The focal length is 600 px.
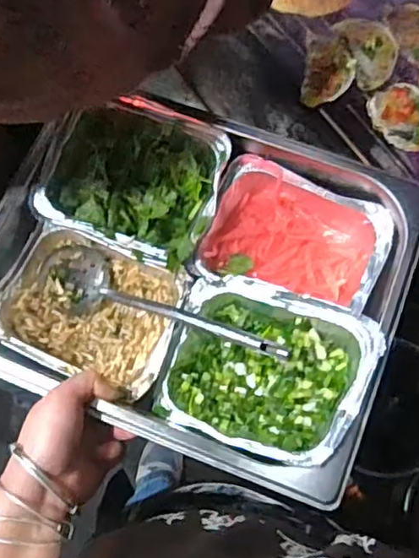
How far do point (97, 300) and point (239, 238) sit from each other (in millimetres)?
133

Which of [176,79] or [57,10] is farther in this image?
[176,79]

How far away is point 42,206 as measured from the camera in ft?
1.609

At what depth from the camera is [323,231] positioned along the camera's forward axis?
524 millimetres

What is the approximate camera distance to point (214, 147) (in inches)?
19.73

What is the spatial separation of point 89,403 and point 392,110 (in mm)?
388

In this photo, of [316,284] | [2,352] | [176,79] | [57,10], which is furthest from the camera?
[176,79]

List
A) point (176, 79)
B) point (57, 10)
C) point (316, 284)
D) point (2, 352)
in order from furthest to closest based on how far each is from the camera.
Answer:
point (176, 79) → point (316, 284) → point (2, 352) → point (57, 10)

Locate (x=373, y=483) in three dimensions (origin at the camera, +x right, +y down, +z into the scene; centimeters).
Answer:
(20.0, 24.9, 72.3)

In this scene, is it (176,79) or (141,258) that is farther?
(176,79)

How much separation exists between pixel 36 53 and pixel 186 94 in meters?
0.588

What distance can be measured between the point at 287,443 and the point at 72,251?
0.232 metres

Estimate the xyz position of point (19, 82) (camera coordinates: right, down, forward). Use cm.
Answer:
(-11.7, -12.1, 37.0)

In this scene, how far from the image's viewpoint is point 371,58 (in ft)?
1.929

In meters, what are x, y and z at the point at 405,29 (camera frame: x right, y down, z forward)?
(0.199, -0.253, 0.610)

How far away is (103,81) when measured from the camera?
410 mm

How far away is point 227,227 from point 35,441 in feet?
0.775

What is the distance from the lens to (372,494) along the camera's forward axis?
2.364 ft

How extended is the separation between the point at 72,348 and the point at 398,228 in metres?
0.281

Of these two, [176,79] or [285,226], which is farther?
[176,79]

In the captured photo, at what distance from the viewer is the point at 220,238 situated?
51.3 centimetres

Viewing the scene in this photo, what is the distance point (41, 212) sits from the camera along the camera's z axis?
489 millimetres

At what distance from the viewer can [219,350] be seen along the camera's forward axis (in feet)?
1.602
